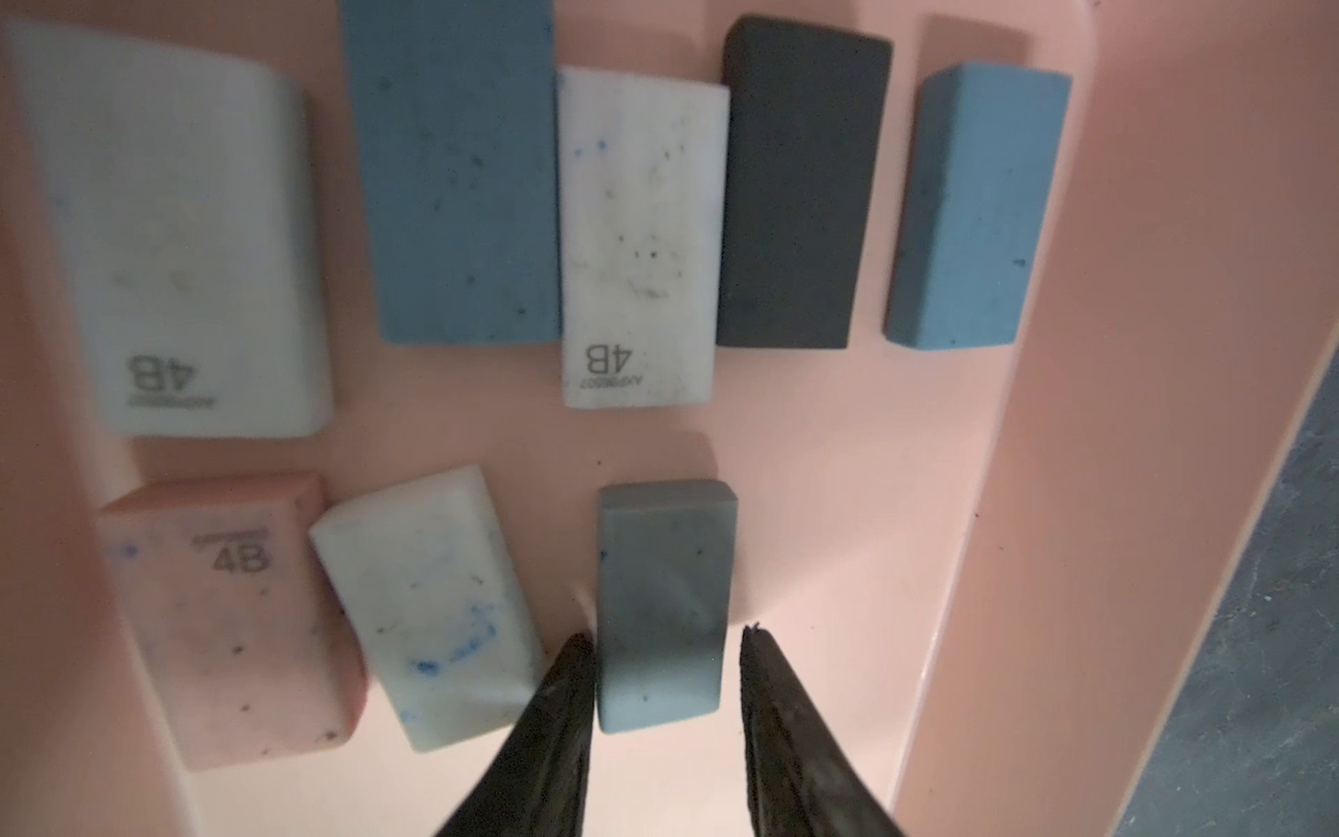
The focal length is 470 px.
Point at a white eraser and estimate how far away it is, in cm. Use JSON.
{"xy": [428, 600], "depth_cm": 7.6}
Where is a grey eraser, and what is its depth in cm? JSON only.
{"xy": [663, 572], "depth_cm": 7.9}
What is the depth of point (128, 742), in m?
0.075
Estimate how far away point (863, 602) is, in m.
0.108
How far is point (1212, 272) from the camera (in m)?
0.073
